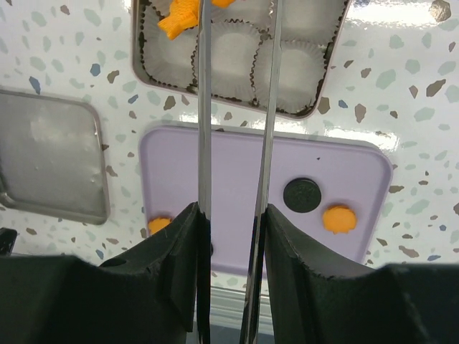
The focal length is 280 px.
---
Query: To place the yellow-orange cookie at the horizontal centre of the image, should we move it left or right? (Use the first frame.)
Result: Left.
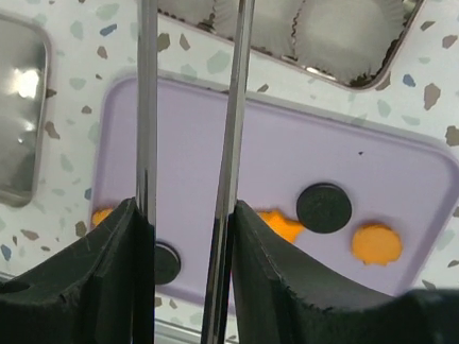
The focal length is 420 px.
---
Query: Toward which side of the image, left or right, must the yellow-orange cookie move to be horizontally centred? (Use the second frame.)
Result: Left.
